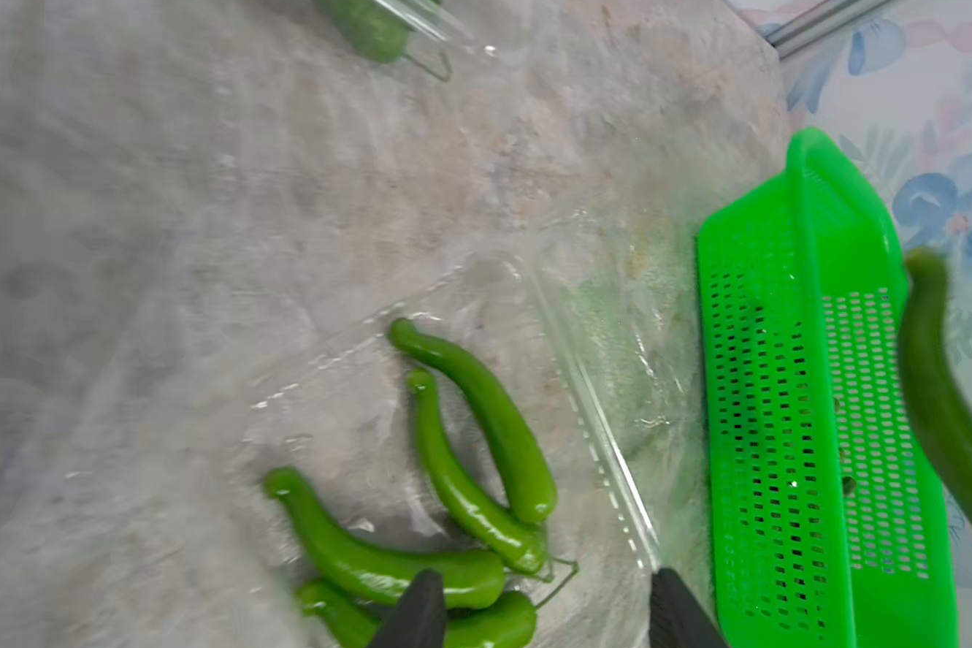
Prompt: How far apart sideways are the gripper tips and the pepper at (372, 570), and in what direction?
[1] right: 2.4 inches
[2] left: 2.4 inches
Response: 2

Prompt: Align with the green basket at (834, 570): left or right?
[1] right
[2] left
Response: 1

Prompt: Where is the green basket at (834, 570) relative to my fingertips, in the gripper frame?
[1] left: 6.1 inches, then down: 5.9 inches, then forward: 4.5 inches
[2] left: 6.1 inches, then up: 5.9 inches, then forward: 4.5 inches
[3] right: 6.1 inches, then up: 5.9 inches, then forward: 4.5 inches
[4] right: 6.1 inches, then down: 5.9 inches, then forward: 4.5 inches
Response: 4

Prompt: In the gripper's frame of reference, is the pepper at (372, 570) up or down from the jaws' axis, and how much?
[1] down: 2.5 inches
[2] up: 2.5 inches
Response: 1

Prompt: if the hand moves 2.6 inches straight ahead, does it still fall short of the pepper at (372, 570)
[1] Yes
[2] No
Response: 2

